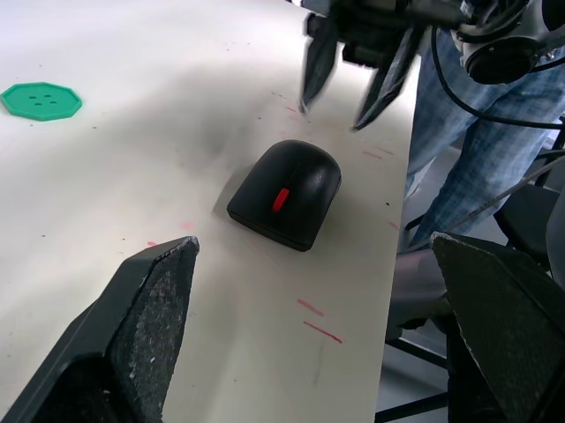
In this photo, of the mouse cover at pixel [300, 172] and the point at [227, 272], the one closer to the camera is the point at [227, 272].
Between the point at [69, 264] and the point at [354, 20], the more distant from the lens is the point at [354, 20].
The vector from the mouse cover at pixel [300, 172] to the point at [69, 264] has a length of 15.1 cm.
